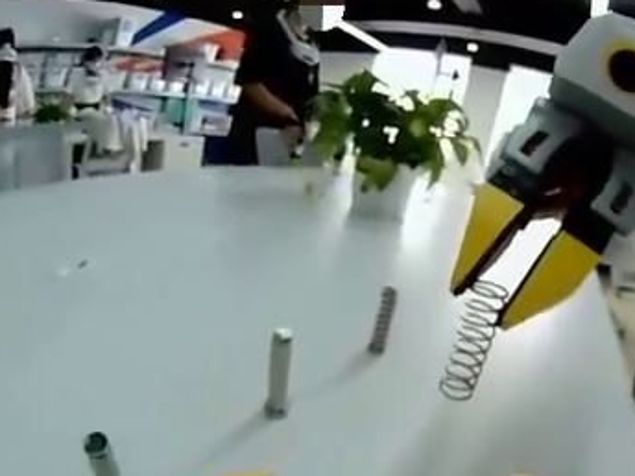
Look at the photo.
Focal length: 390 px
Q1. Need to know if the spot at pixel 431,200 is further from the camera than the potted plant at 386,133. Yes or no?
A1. Yes.

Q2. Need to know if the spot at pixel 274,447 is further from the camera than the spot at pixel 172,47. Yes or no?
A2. No.

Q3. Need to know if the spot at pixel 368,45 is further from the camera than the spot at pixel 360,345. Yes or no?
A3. Yes.

